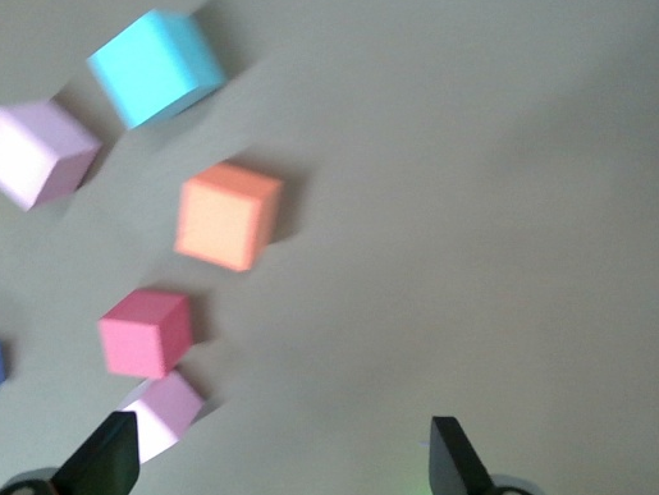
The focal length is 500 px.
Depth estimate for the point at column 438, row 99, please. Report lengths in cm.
Approximately 38.1 centimeters.

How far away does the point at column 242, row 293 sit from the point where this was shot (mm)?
The depth is 479 millimeters.

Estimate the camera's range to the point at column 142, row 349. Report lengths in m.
It's about 0.452 meters away.

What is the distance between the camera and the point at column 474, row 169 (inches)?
Close to 15.6 inches.

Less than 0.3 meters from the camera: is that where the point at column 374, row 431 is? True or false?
False.

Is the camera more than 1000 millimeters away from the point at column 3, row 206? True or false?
False.

